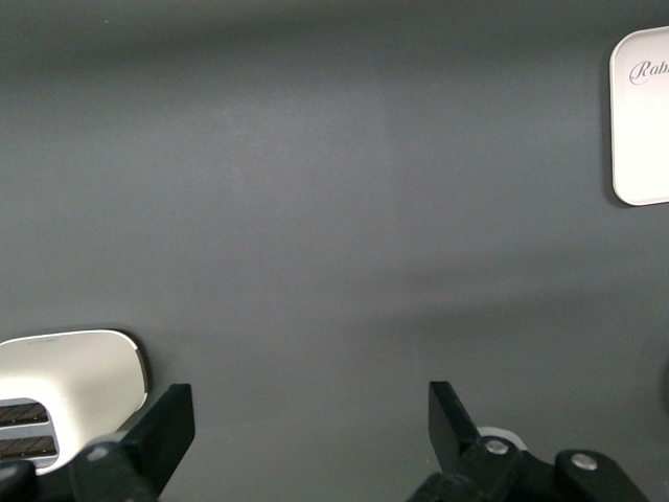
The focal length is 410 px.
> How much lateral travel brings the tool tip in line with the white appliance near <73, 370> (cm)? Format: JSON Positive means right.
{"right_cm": -30.2}
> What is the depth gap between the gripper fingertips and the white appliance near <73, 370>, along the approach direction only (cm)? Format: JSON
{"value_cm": 30.2}
